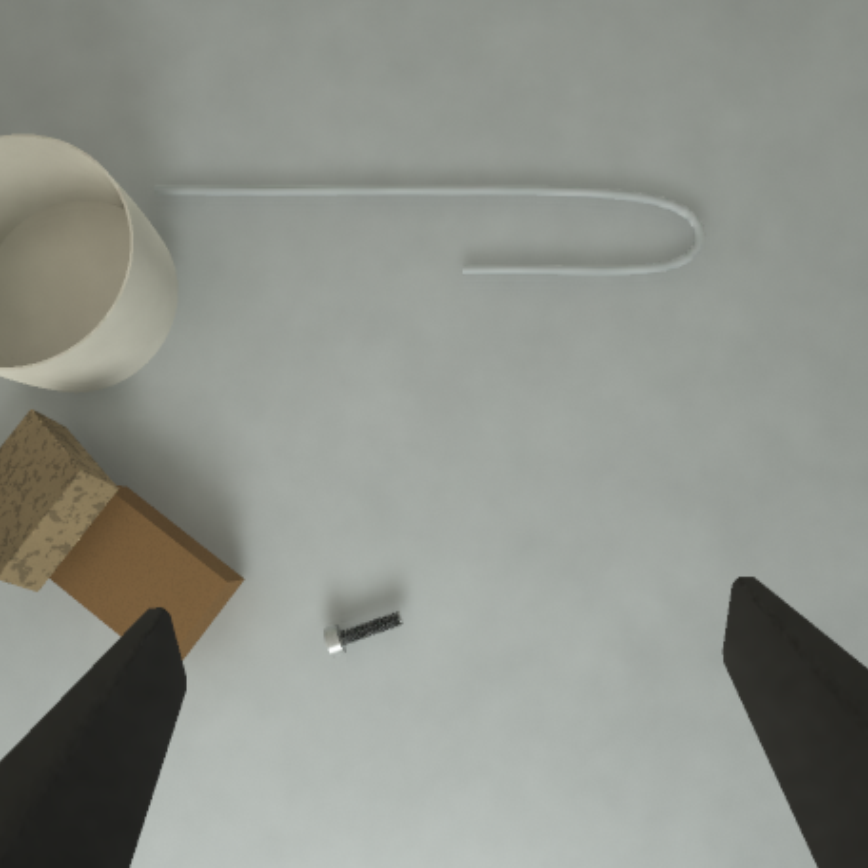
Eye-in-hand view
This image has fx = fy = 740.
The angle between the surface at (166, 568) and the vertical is 90 degrees.
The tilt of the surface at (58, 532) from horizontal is 57 degrees.
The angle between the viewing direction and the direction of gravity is 8 degrees.
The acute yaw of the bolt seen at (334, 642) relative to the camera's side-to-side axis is 19 degrees.
